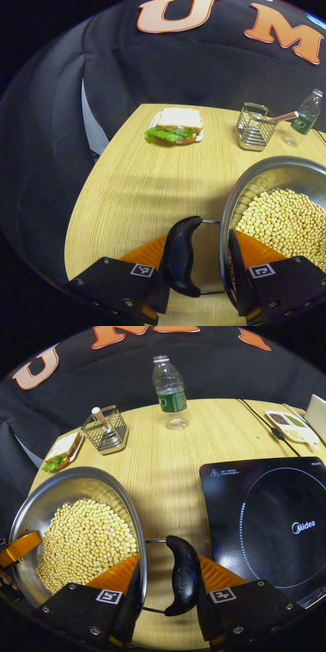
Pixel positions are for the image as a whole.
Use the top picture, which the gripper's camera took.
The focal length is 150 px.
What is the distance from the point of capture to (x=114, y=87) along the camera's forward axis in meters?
0.521

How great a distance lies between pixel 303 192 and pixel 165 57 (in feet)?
1.983

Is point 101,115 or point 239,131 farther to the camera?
point 101,115

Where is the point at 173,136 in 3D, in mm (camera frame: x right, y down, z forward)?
(22, -64, 302)

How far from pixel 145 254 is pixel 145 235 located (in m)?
0.104

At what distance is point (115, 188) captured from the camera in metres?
0.250

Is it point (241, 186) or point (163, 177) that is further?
point (163, 177)

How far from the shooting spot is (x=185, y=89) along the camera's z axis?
494 millimetres

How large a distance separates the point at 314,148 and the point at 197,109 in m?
0.454

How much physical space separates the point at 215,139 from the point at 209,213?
0.213m

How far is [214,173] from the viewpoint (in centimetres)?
25.9

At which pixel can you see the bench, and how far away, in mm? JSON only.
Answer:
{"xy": [146, 181], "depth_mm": 258}

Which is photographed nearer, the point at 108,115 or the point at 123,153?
the point at 123,153

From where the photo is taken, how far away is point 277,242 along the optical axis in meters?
0.113

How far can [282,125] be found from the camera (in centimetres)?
38.3

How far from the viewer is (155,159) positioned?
298mm

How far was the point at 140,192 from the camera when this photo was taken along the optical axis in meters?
0.242

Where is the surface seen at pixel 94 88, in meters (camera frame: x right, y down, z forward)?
(-0.319, -0.352, 0.498)

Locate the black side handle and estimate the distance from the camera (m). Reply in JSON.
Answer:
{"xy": [181, 253], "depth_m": 0.085}
